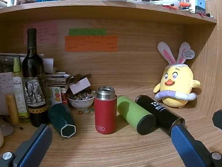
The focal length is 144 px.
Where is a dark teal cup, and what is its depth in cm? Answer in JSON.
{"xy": [61, 119], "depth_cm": 36.0}
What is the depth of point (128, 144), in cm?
35.2
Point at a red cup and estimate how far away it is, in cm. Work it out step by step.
Location: (104, 113)
Opposite edges: (104, 134), (106, 86)
Size in pixels = √((106 − 104)² + (134 − 86)²) = 48 px
Physical size ≈ 13.5 cm
Depth = focal length × physical size / size in pixels = 144 × 13.5 / 48 = 40.5 cm
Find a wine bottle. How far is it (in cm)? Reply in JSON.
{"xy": [33, 83], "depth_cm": 35.7}
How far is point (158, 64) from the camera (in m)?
0.628
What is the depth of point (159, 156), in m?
0.300
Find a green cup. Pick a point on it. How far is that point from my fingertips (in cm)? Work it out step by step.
Where the fingertips would meet: at (111, 122), depth ≈ 13.1 cm
Green cup: at (135, 115), depth ≈ 39.6 cm
Forward = object depth − fingertip depth = 39.6 − 13.1 = 26.5 cm
Right of the fingertips ≈ 6.7 cm
Down from the fingertips ≈ 5.2 cm
Total distance = √(forward² + right² + down²) = √(26.5² + 6.7² + 5.2²) = 27.8 cm
